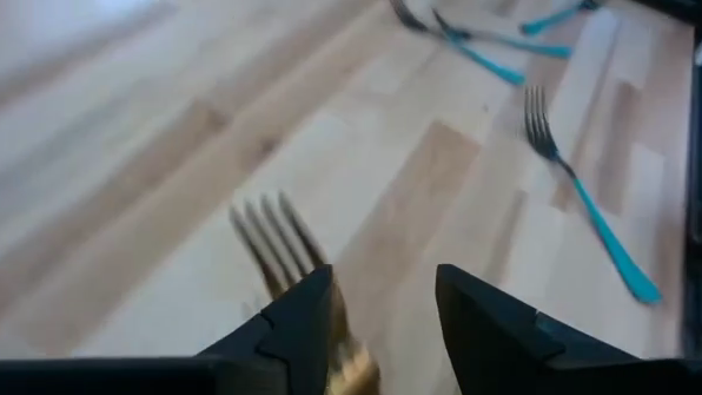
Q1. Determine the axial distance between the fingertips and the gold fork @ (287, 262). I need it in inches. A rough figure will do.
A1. 5

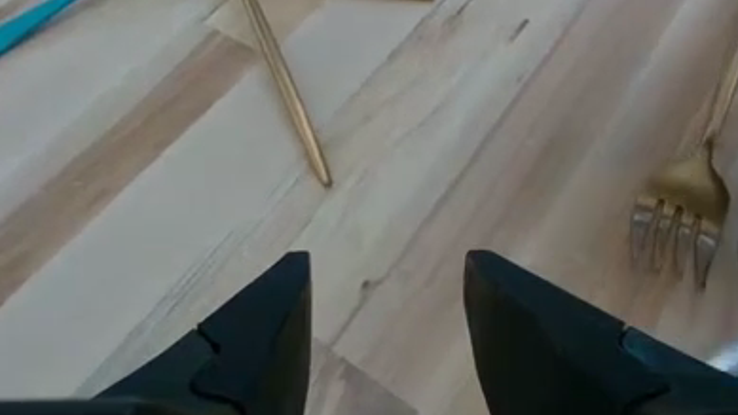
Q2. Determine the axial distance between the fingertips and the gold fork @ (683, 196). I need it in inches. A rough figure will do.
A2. 4

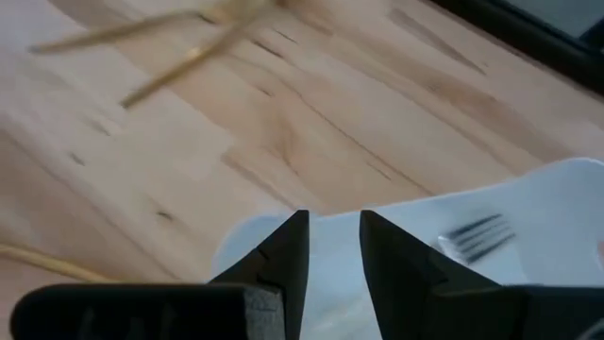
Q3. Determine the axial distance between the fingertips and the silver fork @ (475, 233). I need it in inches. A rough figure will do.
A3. 4

